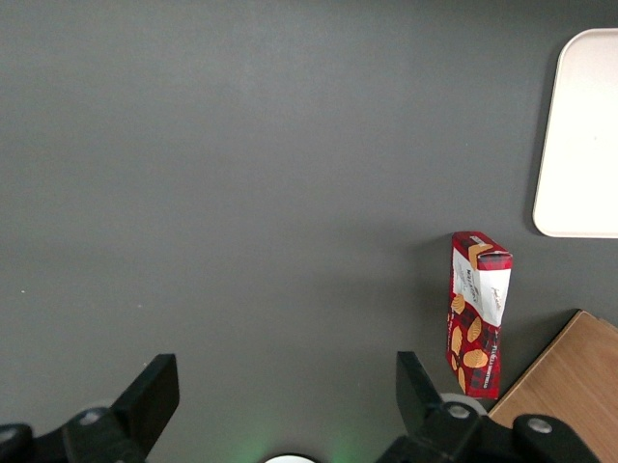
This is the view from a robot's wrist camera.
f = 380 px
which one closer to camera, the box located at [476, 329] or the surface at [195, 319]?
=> The box located at [476, 329]
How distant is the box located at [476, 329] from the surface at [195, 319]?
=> 434 mm
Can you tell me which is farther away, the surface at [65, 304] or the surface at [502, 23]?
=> The surface at [65, 304]
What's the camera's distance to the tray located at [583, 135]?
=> 498 mm
